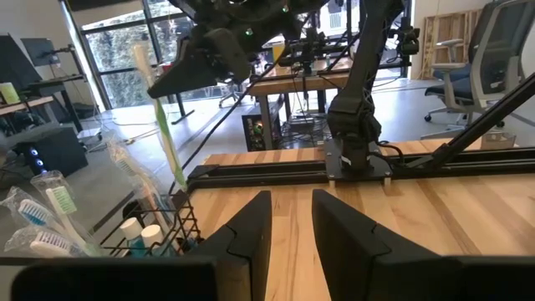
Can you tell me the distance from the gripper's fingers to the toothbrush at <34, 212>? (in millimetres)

Right now, the toothbrush at <34, 212> is 277 millimetres from the gripper tips.

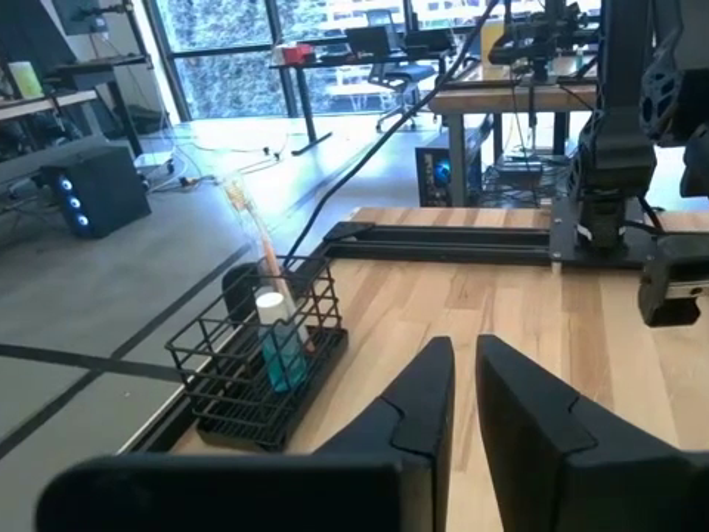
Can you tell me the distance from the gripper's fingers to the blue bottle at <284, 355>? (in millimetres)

Right now, the blue bottle at <284, 355> is 321 millimetres from the gripper tips.

